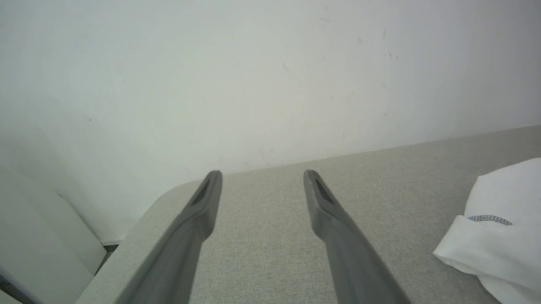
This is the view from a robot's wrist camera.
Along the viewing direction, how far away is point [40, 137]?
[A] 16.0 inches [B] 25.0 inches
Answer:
[B] 25.0 inches
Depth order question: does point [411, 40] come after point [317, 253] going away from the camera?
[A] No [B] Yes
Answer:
[B] Yes
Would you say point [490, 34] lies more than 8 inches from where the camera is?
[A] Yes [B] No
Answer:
[A] Yes
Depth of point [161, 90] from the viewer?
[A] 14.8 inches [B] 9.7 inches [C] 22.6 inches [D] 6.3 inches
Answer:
[C] 22.6 inches
